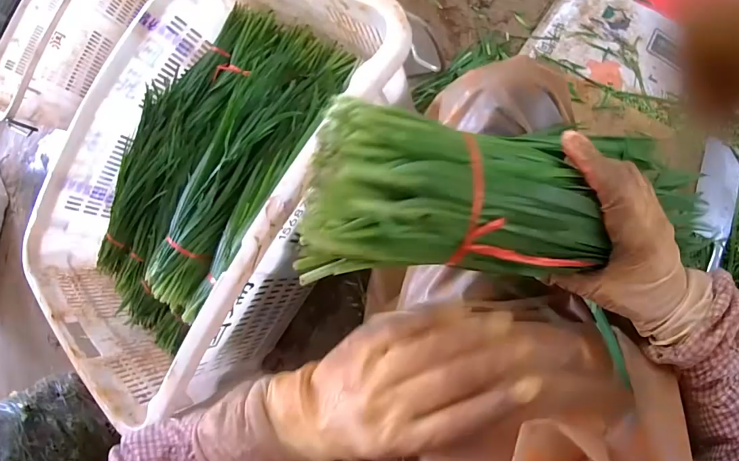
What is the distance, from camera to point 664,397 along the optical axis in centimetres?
19.2

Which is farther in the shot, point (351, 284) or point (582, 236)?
point (351, 284)

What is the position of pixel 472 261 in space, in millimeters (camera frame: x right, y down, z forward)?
(63, 19, 248)

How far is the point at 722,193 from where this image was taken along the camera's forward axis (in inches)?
22.16

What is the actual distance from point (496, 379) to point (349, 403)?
0.265 ft

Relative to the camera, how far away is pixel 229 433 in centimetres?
24.6

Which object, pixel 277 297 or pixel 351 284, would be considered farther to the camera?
pixel 351 284

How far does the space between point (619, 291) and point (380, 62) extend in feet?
1.040

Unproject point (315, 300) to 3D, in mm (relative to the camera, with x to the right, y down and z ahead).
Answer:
(-105, 133, 788)

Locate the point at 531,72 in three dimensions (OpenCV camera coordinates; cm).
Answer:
(13.1, -13.3, 30.9)

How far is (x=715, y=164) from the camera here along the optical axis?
575 mm

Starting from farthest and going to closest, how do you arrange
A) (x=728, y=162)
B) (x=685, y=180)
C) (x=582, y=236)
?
(x=728, y=162) → (x=685, y=180) → (x=582, y=236)

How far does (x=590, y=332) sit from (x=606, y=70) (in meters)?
0.593

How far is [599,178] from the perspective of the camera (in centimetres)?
23.2

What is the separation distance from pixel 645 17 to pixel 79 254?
1286mm

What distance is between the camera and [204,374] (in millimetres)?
537

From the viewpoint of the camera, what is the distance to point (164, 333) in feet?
2.181

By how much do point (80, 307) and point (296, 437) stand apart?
63.3 centimetres

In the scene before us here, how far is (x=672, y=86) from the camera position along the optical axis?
0.624m

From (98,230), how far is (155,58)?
36.6 cm

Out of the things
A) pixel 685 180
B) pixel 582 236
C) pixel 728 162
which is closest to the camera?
pixel 582 236

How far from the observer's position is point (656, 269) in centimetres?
23.4

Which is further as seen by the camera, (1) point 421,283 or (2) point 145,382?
(2) point 145,382
